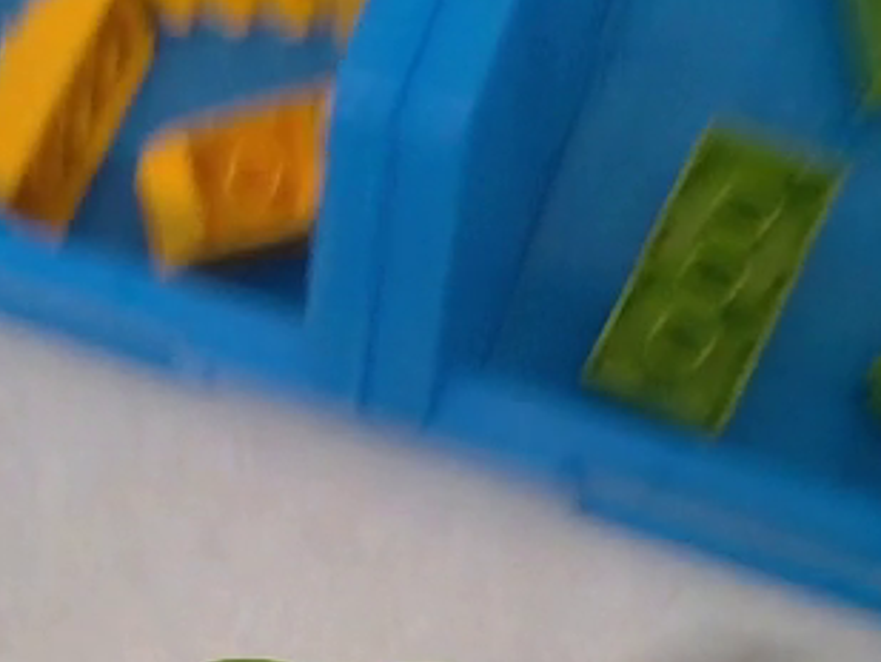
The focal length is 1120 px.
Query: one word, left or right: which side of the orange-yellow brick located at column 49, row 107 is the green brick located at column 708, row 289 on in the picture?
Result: right
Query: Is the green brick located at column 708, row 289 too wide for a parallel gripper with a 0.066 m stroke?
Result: no
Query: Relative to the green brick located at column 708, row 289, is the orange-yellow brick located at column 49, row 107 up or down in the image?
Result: up
